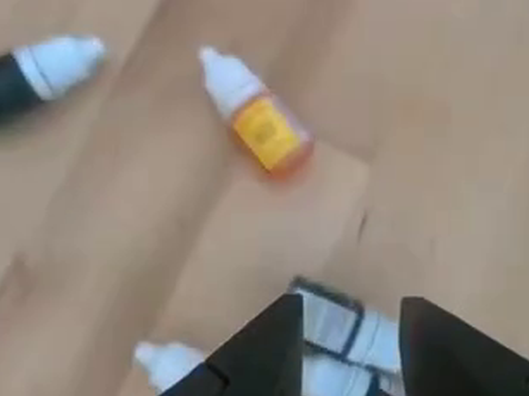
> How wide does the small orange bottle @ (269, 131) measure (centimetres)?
About 1.6 centimetres.
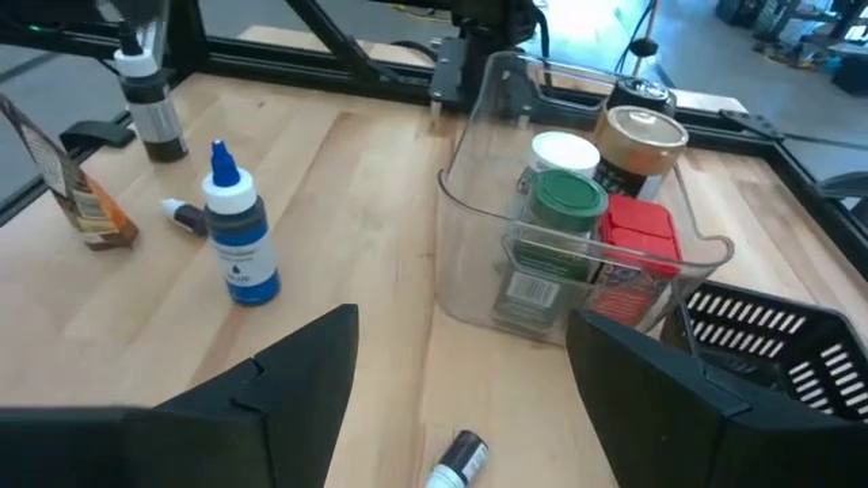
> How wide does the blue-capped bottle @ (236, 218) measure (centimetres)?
About 3.4 centimetres.
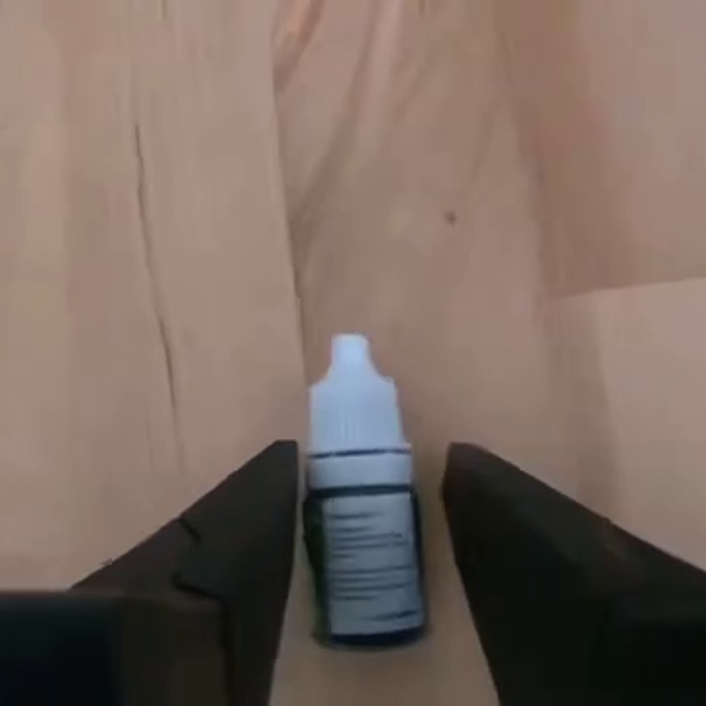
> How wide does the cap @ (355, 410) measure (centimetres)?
About 1.5 centimetres.
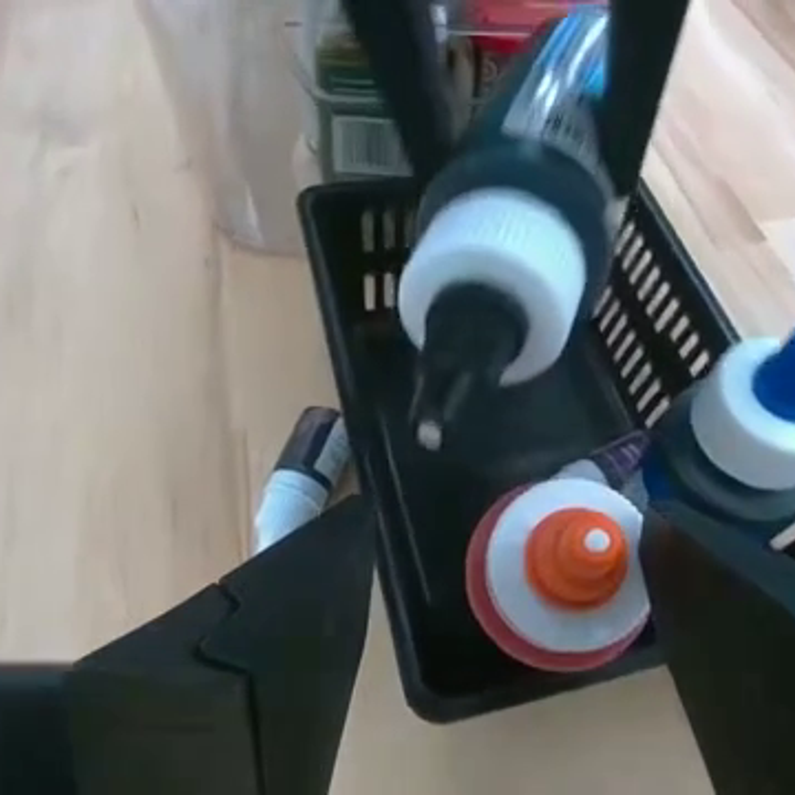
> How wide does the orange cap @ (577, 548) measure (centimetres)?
About 1.5 centimetres.
